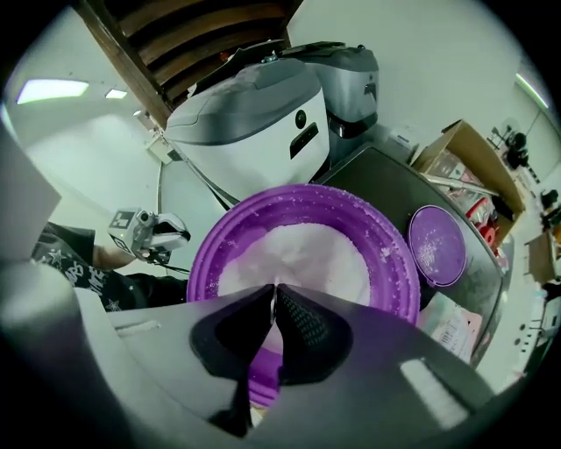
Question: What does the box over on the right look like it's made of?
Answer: Brown cardboard

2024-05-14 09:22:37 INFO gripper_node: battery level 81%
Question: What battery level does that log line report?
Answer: The log line reports a battery level of 81%.

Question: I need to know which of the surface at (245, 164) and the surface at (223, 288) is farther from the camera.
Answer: The surface at (245, 164).

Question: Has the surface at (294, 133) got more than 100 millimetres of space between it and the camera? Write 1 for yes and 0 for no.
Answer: 1

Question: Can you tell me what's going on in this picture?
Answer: A gripper with black fingertips is held over a round purple container of white powder, with grey and white appliances, a cardboard box and part of a person nearby.

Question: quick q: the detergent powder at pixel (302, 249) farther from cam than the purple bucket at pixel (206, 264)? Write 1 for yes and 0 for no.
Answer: 1

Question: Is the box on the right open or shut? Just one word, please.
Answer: Open

